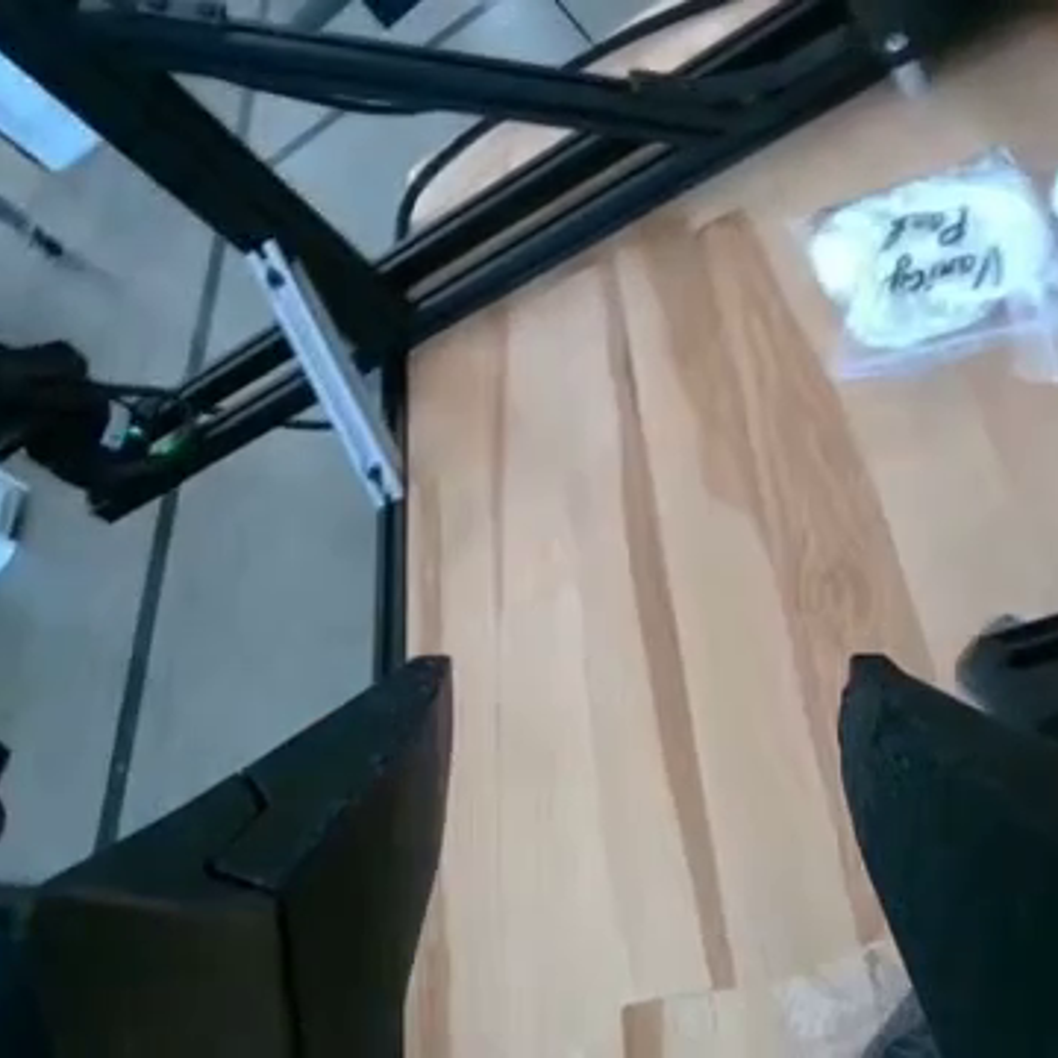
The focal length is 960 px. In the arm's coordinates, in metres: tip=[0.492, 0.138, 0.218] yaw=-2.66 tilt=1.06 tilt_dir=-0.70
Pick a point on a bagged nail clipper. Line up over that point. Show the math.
Bagged nail clipper: at (938, 263)
Where the gripper would land: (1046, 968)
Error right in the image ≈ 0.031 m, ignoring height (the point only appears left of the landing spot because of the viewpoint)
Error up in the image ≈ 0.250 m
Image right, in the arm's axes = (cos(yaw), sin(yaw)) = (cos(-2.66), sin(-2.66)) = (-0.886, -0.463)
Image up, in the arm's axes = (-sin(yaw), cos(yaw)) = (0.463, -0.886)
Move = error right * image right + error up * image up = 0.031 * (-0.886, -0.463) + 0.250 * (0.463, -0.886) = (0.088, -0.236) m
New position = tip + move = (0.492, 0.138) + (0.088, -0.236) = (0.580, -0.098) m
Distance to move = sqrt(0.088^2 + (-0.236)^2) = 0.252 m
Lined up before the move (within 0.02 m)? 0.252 >= 0.02, so no
